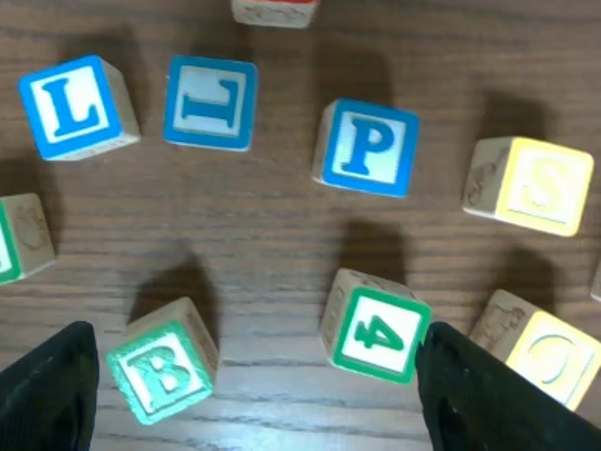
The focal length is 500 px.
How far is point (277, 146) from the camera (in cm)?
20.2
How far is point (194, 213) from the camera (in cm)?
20.3
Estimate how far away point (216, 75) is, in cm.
17.2
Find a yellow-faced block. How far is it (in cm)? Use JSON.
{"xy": [542, 346], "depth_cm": 17.4}
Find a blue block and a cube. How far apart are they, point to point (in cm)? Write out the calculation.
Blue block: pixel (211, 94), depth ≈ 17.2 cm
Cube: pixel (164, 358), depth ≈ 17.3 cm
Difference in the image plane ≈ 9.4 cm
Depth difference = 17.3 − 17.2 = 0.1 cm
Straight-line distance = √(difference in the image plane² + depth difference²) = √(9.4² + 0.1²) = 9.4 cm
